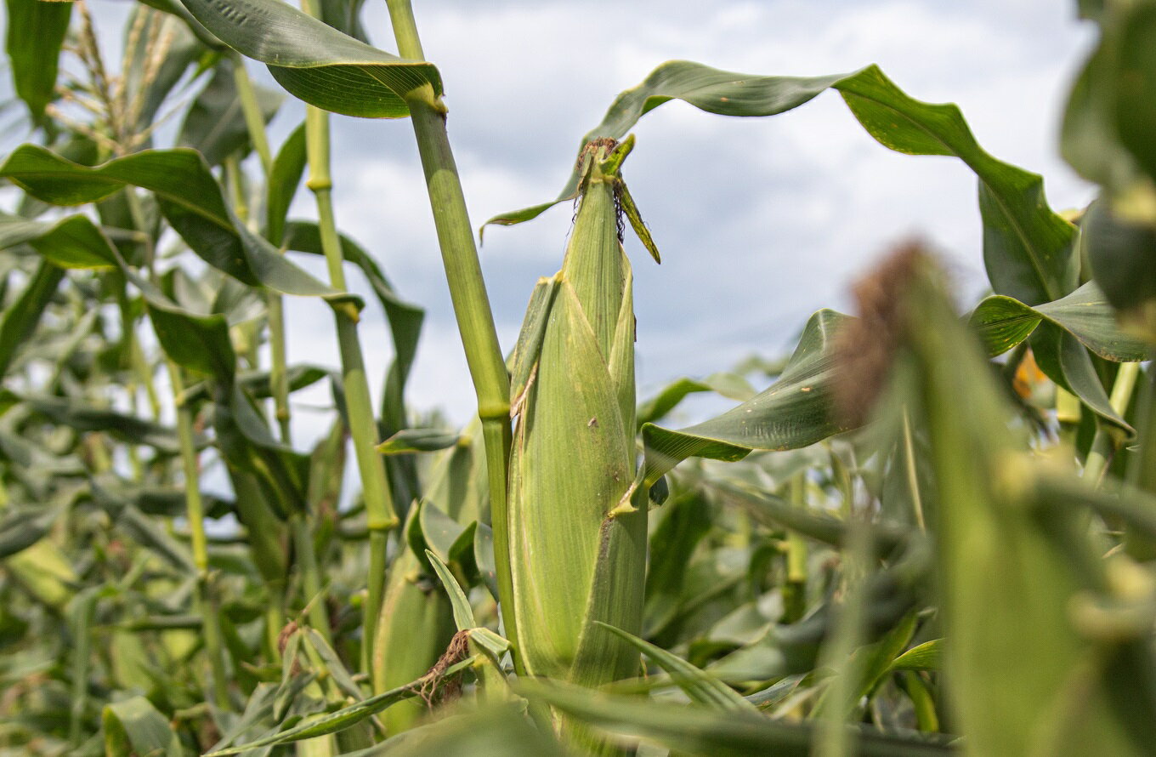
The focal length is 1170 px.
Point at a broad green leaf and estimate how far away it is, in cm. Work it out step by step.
Location: (893, 125)
Edges: (626, 93), (1069, 227)
Apparent size = sqrt((1069 - 626)^2 + (227 - 93)^2) = 463 px
True size: about 25.1 cm
Distance from the camera = focal length * true size / apparent size = 1170 * 25.1 / 463 = 63.4 cm
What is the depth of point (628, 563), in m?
0.528
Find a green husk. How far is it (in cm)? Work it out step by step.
Location: (580, 455)
Edges: (570, 677), (593, 145)
Apparent size = sqrt((593 - 570)^2 + (677 - 145)^2) = 532 px
True size: about 23.9 cm
Distance from the camera = focal length * true size / apparent size = 1170 * 23.9 / 532 = 52.6 cm
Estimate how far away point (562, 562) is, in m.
0.517
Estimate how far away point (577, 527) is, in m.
0.519
